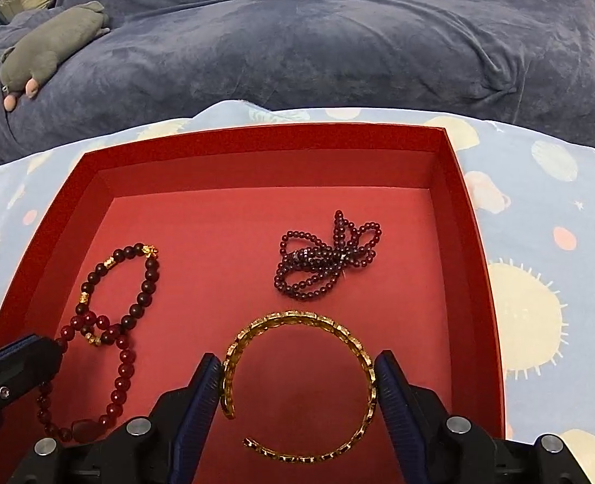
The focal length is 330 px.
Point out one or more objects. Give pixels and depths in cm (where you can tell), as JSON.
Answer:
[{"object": "gold chain bangle", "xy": [302, 385]}, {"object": "red tray", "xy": [269, 138], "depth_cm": 18.8}, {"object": "red bead bracelet", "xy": [107, 390]}]

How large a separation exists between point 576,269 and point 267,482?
209mm

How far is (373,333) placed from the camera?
0.152m

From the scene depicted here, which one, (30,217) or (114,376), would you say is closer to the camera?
(114,376)

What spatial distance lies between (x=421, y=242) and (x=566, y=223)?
114 mm

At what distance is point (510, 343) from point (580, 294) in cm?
6.5

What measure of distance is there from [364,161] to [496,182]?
0.314 feet

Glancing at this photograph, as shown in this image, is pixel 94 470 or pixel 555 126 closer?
pixel 94 470

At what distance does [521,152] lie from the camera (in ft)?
0.714

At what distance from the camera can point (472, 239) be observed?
0.125 m

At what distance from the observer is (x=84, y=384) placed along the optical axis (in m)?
0.150

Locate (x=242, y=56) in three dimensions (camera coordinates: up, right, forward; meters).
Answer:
(0.375, -0.108, 0.596)

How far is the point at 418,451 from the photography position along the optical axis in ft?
0.217

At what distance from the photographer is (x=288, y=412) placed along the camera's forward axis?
0.442 feet

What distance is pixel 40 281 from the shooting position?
6.46 inches

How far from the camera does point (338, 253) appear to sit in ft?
0.556

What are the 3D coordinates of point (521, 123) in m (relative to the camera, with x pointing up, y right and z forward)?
(0.269, 0.478, 0.577)

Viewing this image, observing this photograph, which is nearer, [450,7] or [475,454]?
[475,454]
